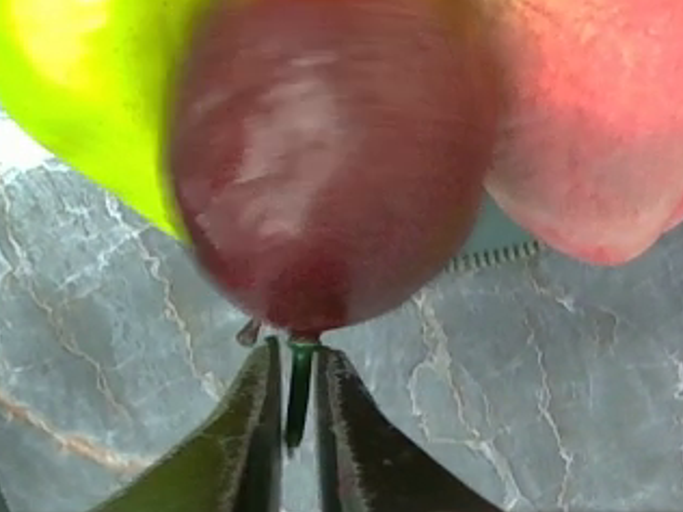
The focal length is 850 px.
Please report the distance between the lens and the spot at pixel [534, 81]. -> That's 14.9 cm.
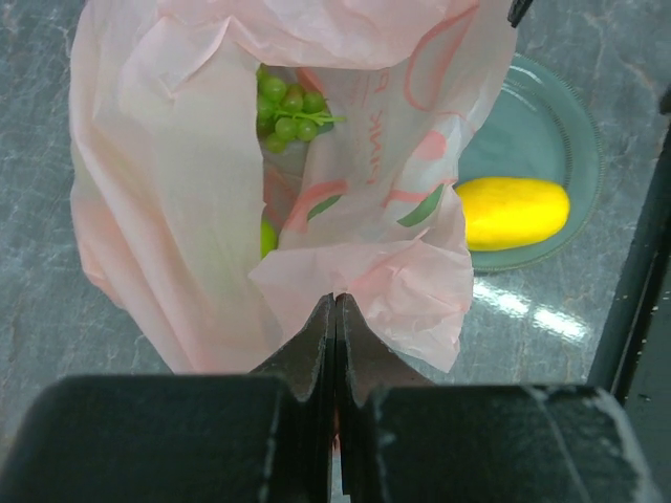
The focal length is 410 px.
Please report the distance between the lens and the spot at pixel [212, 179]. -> That's 20.5 cm.
